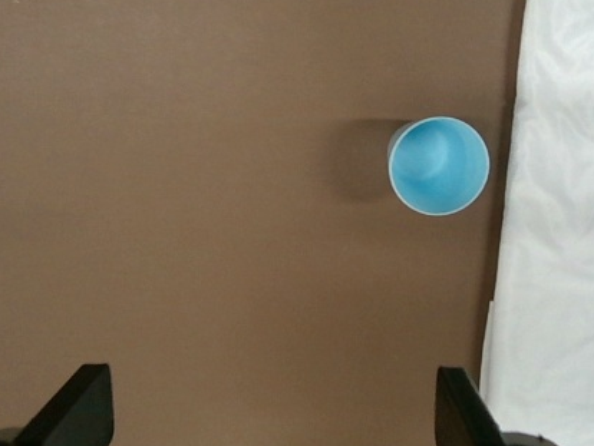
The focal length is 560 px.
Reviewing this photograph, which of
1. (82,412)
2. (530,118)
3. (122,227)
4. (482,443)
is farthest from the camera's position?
(122,227)

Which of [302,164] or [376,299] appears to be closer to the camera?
[302,164]

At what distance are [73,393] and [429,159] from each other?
40.9 cm

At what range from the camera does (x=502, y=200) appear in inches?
20.06

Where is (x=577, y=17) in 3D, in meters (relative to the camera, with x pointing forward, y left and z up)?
(0.458, -0.240, 0.175)

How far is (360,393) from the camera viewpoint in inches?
22.20

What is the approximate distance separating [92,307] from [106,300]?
0.054 ft

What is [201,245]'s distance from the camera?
52.7cm

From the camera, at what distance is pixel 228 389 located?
0.57 meters

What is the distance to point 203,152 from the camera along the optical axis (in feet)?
1.65

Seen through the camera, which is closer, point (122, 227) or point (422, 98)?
point (422, 98)

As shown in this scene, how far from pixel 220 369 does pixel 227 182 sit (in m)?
0.19

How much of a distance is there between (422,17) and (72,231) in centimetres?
37.3

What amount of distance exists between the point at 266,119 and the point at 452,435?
39.4 cm

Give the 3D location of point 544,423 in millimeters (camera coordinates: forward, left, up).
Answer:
(548, -243, -196)

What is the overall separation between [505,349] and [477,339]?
2.8 cm

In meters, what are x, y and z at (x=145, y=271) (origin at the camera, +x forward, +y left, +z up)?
(0.535, 0.144, -0.046)

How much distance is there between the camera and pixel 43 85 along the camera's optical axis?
19.33 inches

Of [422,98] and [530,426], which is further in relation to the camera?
[530,426]

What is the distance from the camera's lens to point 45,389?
570 millimetres

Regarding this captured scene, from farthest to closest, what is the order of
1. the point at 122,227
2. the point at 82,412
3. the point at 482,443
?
the point at 122,227 > the point at 82,412 > the point at 482,443

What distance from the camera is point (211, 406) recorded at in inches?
22.50

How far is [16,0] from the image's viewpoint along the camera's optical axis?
0.47 m
